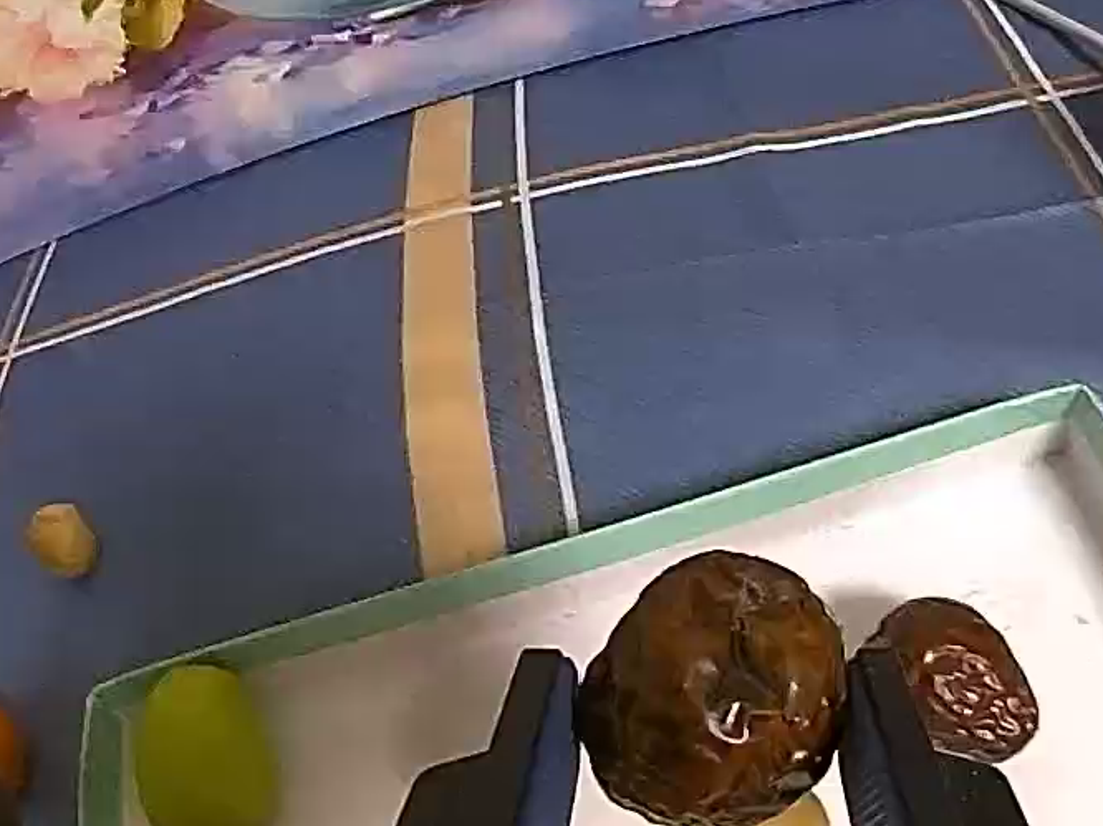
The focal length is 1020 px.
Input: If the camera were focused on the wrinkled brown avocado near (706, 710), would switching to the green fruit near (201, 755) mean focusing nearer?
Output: no
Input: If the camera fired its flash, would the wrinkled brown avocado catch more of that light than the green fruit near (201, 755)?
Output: yes
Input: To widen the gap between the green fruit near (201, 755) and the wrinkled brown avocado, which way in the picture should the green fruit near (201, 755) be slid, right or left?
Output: left
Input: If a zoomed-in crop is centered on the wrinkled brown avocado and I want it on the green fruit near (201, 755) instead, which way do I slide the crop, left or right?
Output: left
